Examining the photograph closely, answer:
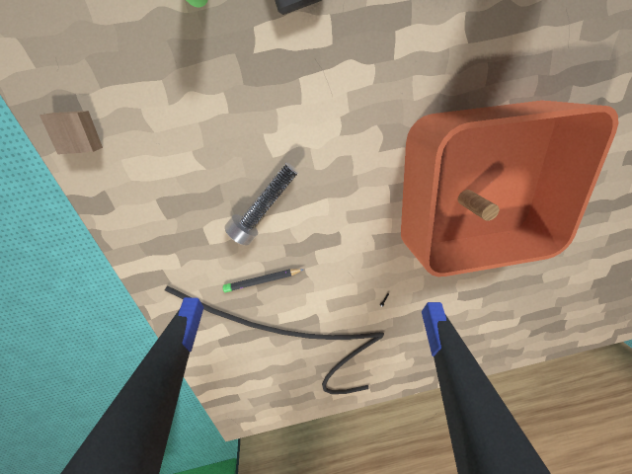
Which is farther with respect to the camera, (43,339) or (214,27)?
(43,339)

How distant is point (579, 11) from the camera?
0.254 m

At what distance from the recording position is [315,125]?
26.8cm

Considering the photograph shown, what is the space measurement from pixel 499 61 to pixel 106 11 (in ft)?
1.054

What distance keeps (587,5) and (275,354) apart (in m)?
0.489

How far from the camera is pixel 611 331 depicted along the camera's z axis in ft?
1.626

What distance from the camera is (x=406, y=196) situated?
12.05 inches

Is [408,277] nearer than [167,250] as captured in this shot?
No

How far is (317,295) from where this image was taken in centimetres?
36.5

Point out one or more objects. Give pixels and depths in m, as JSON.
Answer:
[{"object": "bin", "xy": [507, 173], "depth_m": 0.317}, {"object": "pencil", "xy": [260, 279], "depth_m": 0.331}, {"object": "bolt", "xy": [246, 223], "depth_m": 0.281}, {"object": "cylinder", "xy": [478, 204], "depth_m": 0.292}, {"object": "block", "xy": [71, 131], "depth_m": 0.228}]

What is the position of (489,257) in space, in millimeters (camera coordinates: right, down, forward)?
(186, 22, 314)

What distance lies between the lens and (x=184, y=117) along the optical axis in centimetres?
24.9

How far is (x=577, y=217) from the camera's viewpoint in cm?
28.9

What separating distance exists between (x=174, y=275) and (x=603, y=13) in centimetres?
47.9

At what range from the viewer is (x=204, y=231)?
11.89 inches

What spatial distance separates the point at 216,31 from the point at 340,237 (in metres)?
0.217

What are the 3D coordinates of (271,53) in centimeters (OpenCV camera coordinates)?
(-3.6, -14.8, 23.6)

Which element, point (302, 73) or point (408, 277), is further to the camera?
point (408, 277)
